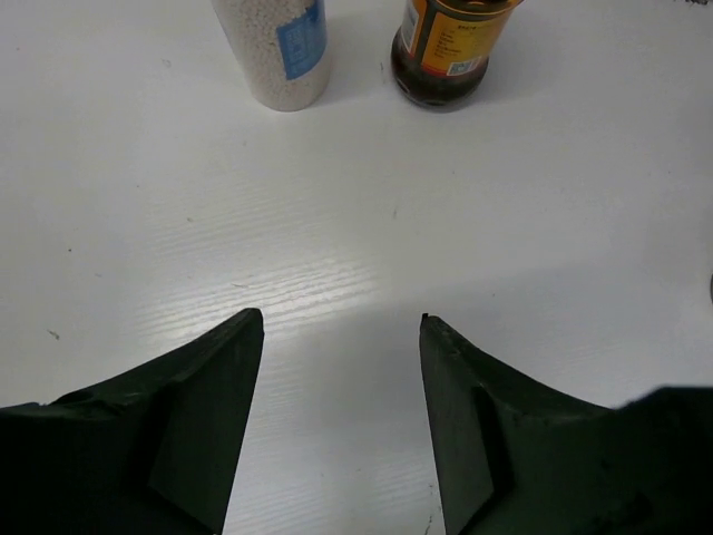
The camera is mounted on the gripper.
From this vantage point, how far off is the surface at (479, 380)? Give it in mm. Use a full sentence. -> Looking through the camera, the surface at (479, 380) is about 87 millimeters away.
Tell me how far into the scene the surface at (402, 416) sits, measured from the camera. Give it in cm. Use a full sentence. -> The surface at (402, 416) sits 28.8 centimeters from the camera.
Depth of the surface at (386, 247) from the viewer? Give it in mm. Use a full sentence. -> The distance between the lens and the surface at (386, 247) is 300 millimeters.
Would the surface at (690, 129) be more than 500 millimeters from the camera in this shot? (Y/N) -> N
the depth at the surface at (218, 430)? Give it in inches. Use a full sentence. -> The depth of the surface at (218, 430) is 4.2 inches.
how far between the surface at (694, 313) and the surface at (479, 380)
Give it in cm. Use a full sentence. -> The surface at (694, 313) and the surface at (479, 380) sit about 30.0 centimeters from each other.
